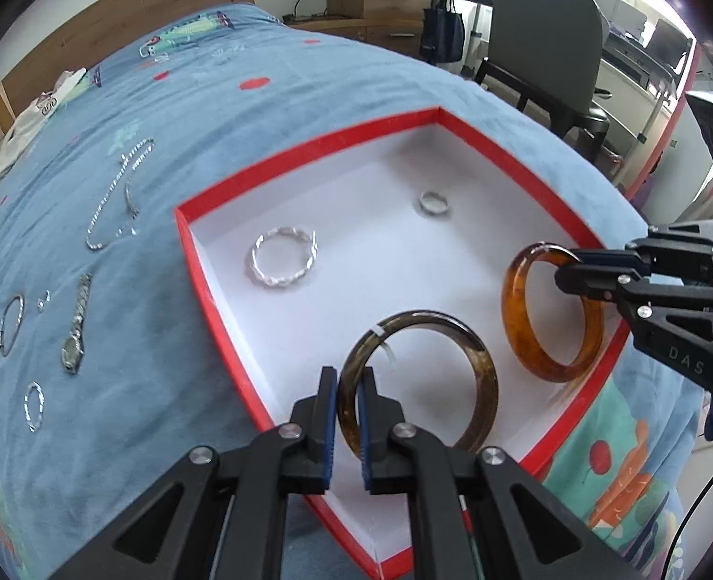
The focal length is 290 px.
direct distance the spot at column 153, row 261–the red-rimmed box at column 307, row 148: 12.3 cm.
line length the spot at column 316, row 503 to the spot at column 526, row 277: 13.5 cm.
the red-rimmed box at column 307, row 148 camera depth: 16.2 cm.
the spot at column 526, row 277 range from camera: 12.6 cm.
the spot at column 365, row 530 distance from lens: 9.9 cm.
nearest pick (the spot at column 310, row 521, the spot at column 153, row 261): The spot at column 310, row 521.
